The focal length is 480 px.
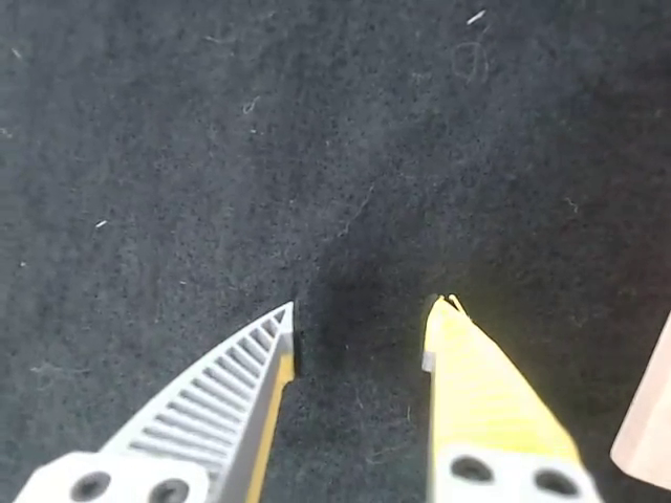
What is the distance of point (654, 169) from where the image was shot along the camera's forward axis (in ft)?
0.41

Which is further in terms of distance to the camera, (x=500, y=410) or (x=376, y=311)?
(x=376, y=311)

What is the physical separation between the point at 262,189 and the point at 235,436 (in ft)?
0.23

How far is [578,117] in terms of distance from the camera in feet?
0.41

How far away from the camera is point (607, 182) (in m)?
0.12

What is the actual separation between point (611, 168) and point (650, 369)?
0.181 feet

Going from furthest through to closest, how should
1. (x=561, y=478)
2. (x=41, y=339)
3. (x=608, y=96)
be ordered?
1. (x=41, y=339)
2. (x=608, y=96)
3. (x=561, y=478)

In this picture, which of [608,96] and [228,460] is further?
[608,96]

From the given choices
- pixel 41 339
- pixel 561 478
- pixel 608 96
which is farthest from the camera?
pixel 41 339

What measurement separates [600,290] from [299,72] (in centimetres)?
10.0

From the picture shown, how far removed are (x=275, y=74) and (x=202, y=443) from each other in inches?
3.74

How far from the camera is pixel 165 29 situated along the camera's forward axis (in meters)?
0.13

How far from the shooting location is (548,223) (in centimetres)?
12.8

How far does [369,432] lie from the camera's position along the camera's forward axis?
0.14 metres

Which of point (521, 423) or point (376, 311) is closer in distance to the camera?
point (521, 423)

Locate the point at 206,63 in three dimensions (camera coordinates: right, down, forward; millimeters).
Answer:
(-33, -50, 133)

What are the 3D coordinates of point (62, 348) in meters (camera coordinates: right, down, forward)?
(-0.080, 0.031, 0.146)

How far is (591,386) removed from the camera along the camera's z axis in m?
0.13

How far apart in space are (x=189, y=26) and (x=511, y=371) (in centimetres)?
12.0

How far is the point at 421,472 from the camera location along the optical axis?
0.456ft

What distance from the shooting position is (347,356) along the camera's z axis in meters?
0.14

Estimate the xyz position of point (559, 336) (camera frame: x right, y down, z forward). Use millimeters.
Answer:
(65, 25, 132)
